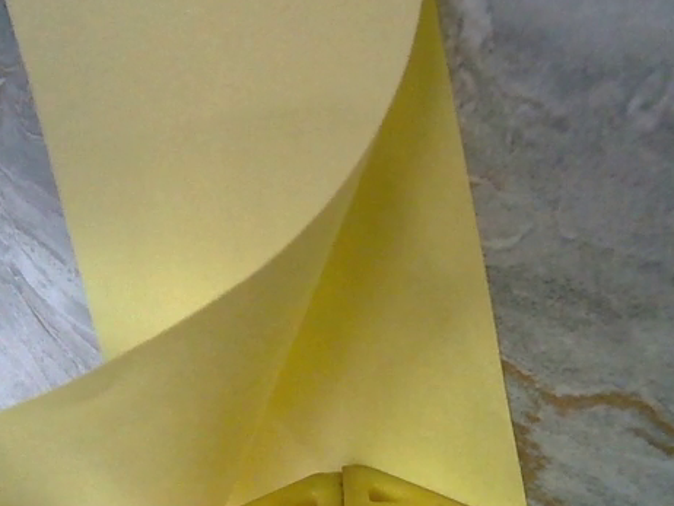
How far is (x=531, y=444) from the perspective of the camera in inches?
2.52

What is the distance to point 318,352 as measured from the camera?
86mm

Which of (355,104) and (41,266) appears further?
(41,266)

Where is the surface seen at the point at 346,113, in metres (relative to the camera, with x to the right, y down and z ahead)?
(0.001, -0.016, 0.068)

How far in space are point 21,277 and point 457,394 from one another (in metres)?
0.187

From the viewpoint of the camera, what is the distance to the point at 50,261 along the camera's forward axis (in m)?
0.173

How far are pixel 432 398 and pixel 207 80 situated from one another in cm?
5.6

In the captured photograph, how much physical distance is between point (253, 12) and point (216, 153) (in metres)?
0.023

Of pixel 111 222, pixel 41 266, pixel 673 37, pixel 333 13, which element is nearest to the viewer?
pixel 673 37

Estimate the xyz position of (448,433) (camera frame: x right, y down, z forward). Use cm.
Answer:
(1.4, 2.3, 7.2)

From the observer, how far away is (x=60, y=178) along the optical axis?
139 mm

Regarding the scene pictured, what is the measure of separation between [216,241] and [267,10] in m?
0.039

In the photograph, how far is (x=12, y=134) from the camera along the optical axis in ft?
0.534

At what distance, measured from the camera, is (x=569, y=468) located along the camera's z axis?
0.061 m

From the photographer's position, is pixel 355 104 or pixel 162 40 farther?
pixel 162 40

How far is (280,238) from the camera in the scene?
0.083 metres

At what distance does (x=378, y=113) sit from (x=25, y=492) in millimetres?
64

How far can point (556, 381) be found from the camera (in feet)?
0.195

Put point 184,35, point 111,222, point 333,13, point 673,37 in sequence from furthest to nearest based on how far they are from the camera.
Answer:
point 111,222
point 184,35
point 333,13
point 673,37

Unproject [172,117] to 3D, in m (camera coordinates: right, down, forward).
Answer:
(-0.027, -0.022, 0.095)

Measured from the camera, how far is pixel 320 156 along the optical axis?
0.240ft

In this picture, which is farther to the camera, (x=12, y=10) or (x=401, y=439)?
(x=12, y=10)
